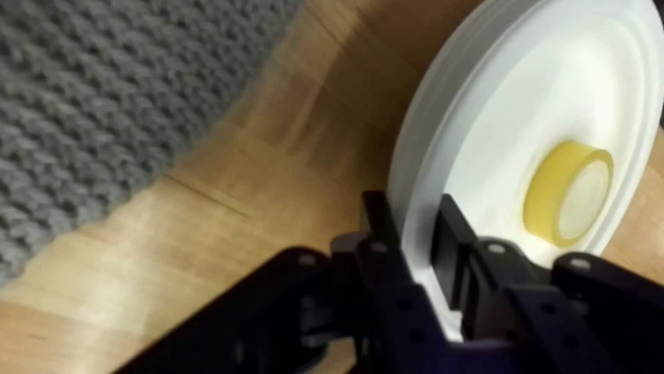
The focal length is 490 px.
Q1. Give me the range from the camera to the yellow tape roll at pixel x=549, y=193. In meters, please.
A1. 0.209 m

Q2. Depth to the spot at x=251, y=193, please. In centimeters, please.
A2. 17.1 cm

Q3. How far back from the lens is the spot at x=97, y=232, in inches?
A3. 5.9 in

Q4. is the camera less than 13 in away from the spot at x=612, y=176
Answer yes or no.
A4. yes

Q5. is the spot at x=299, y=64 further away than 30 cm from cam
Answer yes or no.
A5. no

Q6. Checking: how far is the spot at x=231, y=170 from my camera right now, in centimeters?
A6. 16.4 cm

